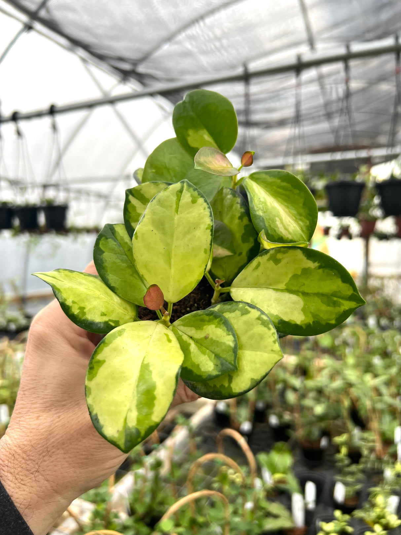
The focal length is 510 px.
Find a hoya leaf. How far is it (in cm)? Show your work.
Position in the image: (132, 382)
Edges: (113, 443), (151, 322)
Apparent size = sqrt((151 - 113)^2 + (443 - 322)^2) = 127 px
True size ≈ 6.6 cm
Distance = focal length * true size / apparent size = 510 * 6.6 / 127 = 26.5 cm
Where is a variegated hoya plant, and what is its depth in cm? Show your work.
Position in the image: (177, 260)
Edges: (110, 439), (252, 153)
Apparent size = sqrt((252 - 110)^2 + (439 - 153)^2) = 319 px
True size ≈ 18.5 cm
Distance = focal length * true size / apparent size = 510 * 18.5 / 319 = 29.6 cm
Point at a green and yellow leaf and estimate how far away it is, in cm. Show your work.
Position in the image: (299, 289)
Edges: (238, 275), (362, 304)
Apparent size = sqrt((362 - 238)^2 + (304 - 275)^2) = 127 px
True size ≈ 7.4 cm
Distance = focal length * true size / apparent size = 510 * 7.4 / 127 = 29.7 cm
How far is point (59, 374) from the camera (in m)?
0.38
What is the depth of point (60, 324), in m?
0.39
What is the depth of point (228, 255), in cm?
32.8
